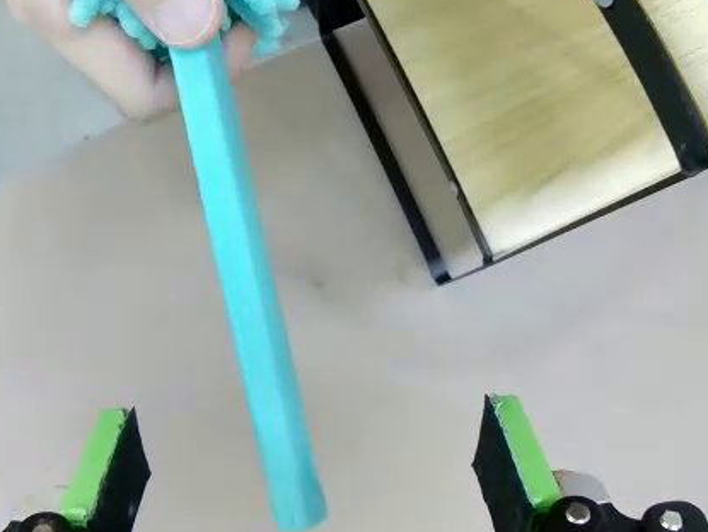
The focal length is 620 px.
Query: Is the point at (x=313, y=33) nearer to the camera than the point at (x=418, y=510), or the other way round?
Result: The point at (x=418, y=510).
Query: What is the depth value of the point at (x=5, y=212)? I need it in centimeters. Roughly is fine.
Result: 43 centimeters.
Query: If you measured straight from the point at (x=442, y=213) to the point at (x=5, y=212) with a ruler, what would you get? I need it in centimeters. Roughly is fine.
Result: 34 centimeters.
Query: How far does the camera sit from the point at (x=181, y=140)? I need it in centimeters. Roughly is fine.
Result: 44 centimeters.
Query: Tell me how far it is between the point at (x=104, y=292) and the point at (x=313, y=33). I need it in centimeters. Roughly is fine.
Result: 111 centimeters.
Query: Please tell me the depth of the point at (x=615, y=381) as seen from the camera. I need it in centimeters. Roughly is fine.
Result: 42 centimeters.
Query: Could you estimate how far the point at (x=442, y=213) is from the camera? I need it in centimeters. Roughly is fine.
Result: 44 centimeters.
